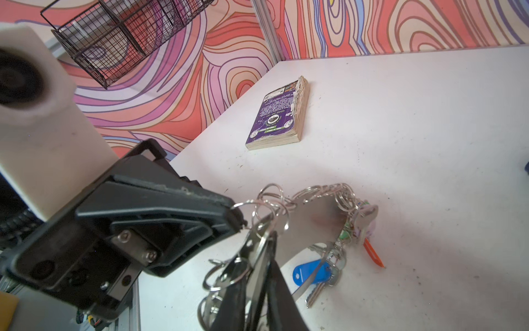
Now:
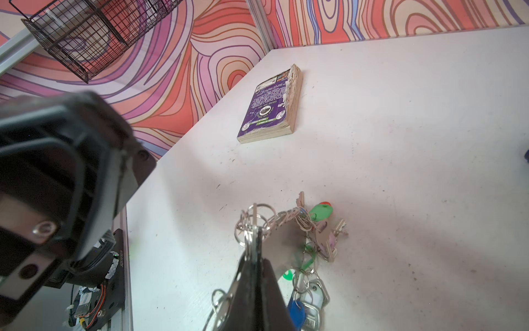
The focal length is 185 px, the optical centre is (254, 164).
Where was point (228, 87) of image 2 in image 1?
[236, 96]
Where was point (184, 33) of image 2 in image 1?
[197, 44]
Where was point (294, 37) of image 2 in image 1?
[302, 50]
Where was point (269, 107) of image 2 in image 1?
[277, 116]
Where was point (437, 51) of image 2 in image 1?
[440, 67]
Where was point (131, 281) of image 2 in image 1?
[139, 281]
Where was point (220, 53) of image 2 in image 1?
[230, 63]
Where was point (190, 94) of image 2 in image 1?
[200, 101]
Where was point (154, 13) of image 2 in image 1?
[170, 26]
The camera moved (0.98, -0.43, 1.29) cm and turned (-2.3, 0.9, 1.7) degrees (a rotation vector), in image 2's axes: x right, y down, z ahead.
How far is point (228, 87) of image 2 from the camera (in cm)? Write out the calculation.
In image 1: (236, 96)
Lens distortion: small
With the camera's turn undone = (236, 96) rotated by (2.3, -0.9, -1.7) degrees = (231, 88)
Disparity in x = 231 - 228 = 3 px, too small to triangulate
Depth ~ 71.3 cm
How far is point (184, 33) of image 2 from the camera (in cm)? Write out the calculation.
In image 1: (197, 44)
Lens distortion: small, but non-square pixels can throw off triangulation
Depth ~ 57.8 cm
